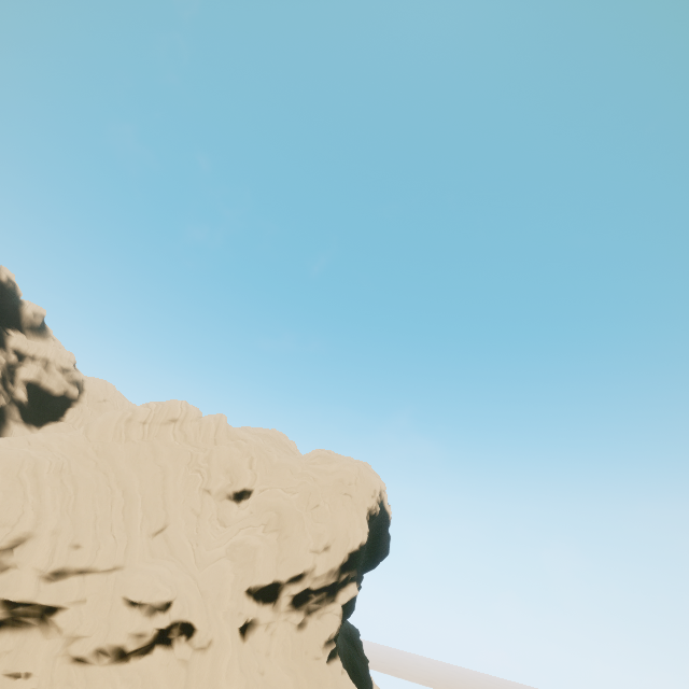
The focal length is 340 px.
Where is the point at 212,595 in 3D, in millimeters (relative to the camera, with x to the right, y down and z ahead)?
(-9911, 18892, 25891)

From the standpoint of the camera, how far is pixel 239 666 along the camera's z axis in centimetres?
2348

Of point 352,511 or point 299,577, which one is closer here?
point 299,577

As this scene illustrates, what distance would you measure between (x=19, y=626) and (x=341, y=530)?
22.6 meters

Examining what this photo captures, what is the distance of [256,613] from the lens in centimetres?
2652

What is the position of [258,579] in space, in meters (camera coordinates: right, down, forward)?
(-6.73, 18.49, 27.08)

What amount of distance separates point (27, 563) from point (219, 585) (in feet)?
41.3

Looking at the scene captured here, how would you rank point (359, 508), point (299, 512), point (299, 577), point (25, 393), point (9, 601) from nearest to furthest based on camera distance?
1. point (9, 601)
2. point (299, 577)
3. point (299, 512)
4. point (359, 508)
5. point (25, 393)

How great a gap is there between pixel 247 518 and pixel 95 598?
11.7m

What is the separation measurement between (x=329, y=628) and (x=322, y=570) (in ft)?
13.8

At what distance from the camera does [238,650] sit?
24297 mm

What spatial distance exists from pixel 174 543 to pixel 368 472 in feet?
70.3

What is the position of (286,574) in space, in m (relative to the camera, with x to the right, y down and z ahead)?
(-4.70, 18.74, 28.09)

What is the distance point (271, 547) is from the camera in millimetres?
28844

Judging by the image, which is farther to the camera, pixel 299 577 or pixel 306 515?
pixel 306 515

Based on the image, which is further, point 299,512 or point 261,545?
point 299,512

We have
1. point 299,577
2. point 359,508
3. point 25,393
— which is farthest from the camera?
point 25,393

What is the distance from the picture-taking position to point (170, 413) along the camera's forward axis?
41.6 m

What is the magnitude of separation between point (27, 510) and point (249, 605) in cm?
1721

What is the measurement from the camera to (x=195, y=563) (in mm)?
28656

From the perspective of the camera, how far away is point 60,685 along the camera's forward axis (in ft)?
68.6

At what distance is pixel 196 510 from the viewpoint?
3269cm

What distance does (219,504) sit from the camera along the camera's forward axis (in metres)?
34.3
